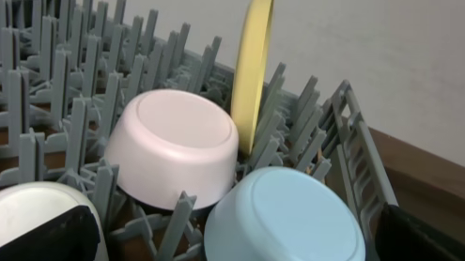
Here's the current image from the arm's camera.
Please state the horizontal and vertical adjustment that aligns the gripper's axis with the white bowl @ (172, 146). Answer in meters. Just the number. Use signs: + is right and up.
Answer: -0.043, -0.047
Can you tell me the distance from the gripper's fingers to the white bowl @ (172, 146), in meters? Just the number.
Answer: 0.135
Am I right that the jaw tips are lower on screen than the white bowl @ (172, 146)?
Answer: yes
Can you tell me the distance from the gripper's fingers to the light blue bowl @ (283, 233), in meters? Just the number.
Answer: 0.109
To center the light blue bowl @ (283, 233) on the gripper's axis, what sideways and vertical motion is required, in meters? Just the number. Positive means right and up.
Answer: 0.033, -0.079
